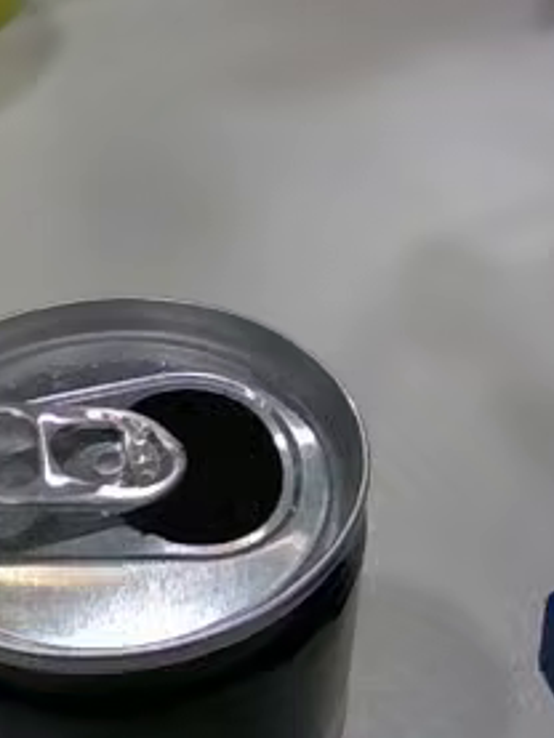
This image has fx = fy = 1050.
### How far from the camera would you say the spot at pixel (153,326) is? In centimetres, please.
12.3 centimetres

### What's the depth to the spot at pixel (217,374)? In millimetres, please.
117 millimetres

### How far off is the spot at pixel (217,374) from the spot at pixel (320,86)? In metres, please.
0.328 metres

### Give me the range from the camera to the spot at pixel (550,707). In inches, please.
8.1 inches

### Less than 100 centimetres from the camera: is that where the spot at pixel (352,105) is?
yes

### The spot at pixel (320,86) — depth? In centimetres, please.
42.4 centimetres

